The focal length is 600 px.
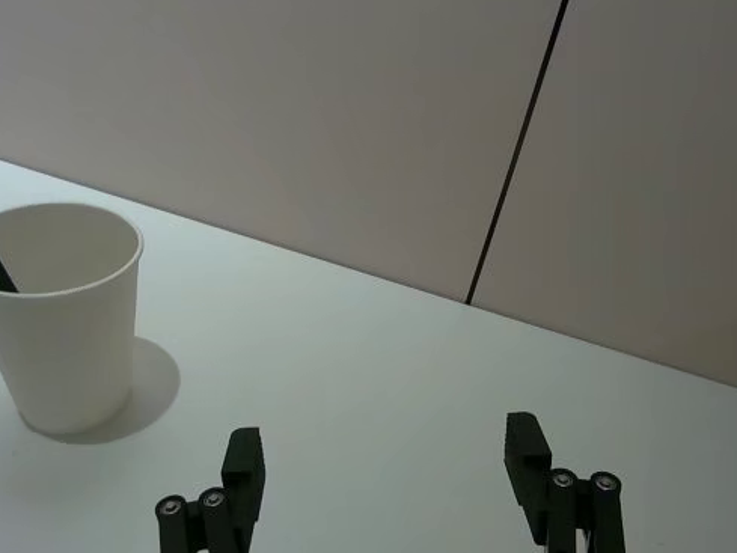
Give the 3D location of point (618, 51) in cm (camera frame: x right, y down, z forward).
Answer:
(16.0, -14.3, 37.3)

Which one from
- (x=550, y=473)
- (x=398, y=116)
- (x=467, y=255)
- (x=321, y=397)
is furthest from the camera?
(x=467, y=255)

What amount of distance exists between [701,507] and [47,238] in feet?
1.440

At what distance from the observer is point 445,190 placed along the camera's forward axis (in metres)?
0.462

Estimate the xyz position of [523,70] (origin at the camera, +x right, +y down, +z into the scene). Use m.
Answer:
(0.105, -0.140, 0.397)

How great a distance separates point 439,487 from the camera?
36.6 centimetres

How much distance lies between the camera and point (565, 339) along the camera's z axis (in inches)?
19.58

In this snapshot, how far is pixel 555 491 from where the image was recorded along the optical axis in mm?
152

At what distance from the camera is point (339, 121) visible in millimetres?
459

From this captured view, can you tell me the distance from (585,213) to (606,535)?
0.331 metres

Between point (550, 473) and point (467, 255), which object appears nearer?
point (550, 473)

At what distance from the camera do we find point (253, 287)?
48.7 centimetres

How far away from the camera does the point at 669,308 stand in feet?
1.502

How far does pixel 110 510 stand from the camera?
1.048 feet

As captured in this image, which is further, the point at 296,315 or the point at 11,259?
the point at 296,315

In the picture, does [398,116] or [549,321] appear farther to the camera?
[549,321]

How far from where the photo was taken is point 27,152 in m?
0.563

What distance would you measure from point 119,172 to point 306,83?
0.213m

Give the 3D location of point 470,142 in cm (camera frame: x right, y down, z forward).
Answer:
(7.6, -9.9, 43.6)

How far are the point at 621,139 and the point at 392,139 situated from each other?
0.163 metres

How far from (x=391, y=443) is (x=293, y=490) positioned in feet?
0.236

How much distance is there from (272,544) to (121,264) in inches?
6.91

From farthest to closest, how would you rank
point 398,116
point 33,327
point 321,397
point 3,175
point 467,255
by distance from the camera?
point 3,175, point 467,255, point 398,116, point 321,397, point 33,327
